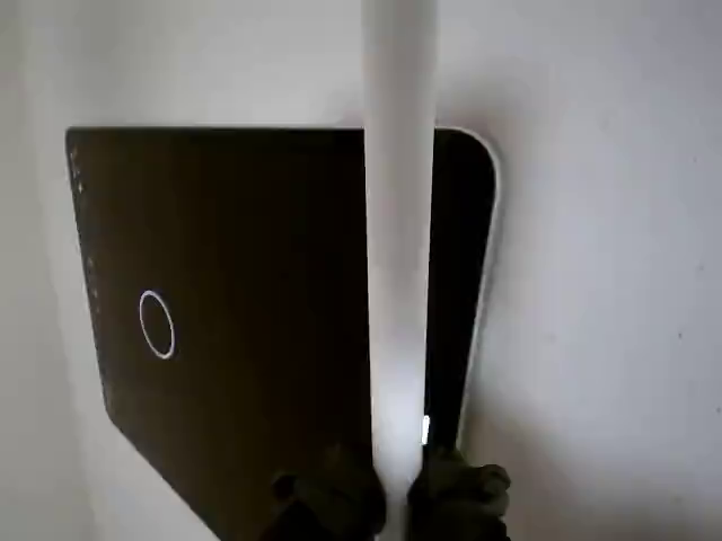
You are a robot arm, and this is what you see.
How far off is the spot at pixel (52, 353) from whoever took this picture?
(a) 25.5 inches
(b) 16.0 inches
b

